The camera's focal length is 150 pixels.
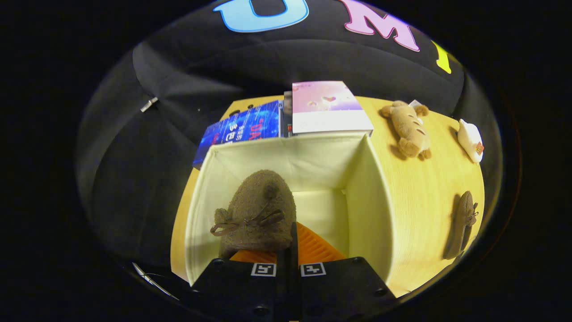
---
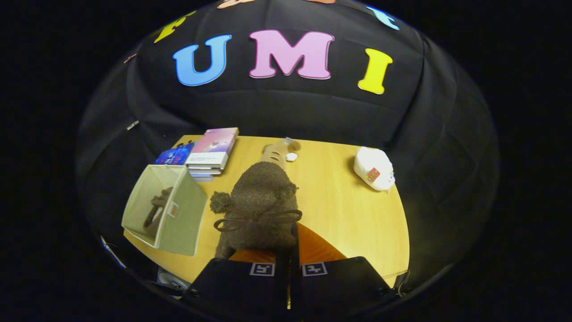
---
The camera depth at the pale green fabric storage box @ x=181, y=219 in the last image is 10.9 inches.
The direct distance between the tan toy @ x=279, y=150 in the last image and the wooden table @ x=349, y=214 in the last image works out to 14.0 inches.
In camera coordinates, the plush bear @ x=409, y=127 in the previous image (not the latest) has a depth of 10.7 inches.
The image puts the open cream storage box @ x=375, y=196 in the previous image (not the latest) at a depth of 5.1 inches.
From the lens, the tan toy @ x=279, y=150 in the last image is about 21.2 inches away.
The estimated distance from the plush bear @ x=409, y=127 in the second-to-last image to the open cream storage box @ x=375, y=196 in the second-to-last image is 11.8 inches.
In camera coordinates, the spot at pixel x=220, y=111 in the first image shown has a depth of 25.7 inches.
